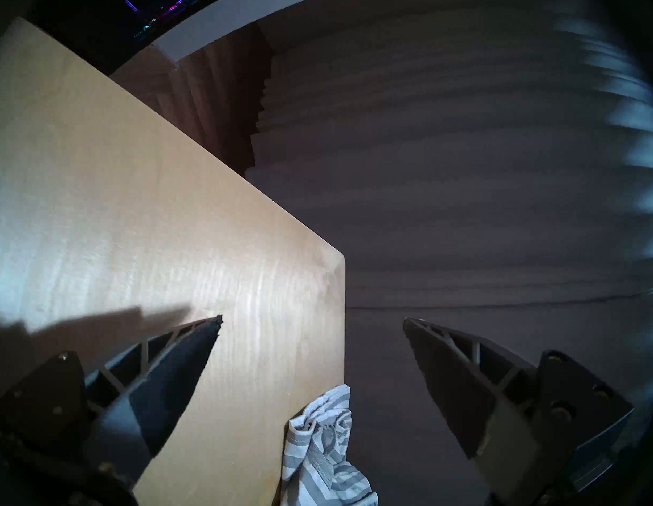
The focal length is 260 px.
* **range to the surface at (186, 63):** 1.06 metres
* **the surface at (324, 146) depth value:** 1.32 metres
* **line length the surface at (186, 63) to the surface at (261, 42):** 0.89 metres
* **3D dist the surface at (541, 217) to the surface at (324, 146):** 1.02 metres
